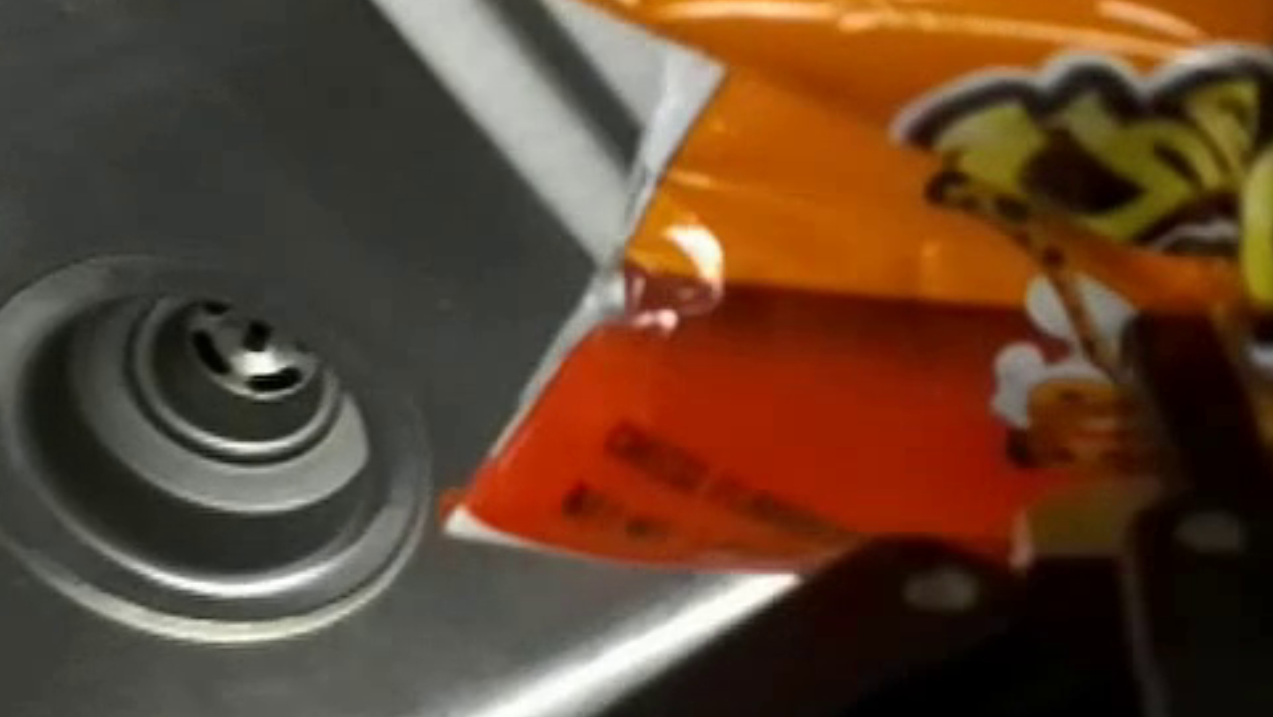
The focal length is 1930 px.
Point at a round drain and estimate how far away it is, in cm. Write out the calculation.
Pixel: (181, 445)
Endpoints: (3, 305), (359, 601)
Span in the image = sqrt((359 - 3)**2 + (601 - 305)**2) = 463 px
Physical span ~ 11.6 cm
Distance from the camera = focal length * physical span / span in the image = 1930 * 11.6 / 463 = 48.4 cm
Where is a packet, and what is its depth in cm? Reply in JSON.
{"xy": [1168, 48], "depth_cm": 13.5}
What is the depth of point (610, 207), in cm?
29.6
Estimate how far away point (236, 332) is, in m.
0.504
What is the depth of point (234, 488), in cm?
52.1
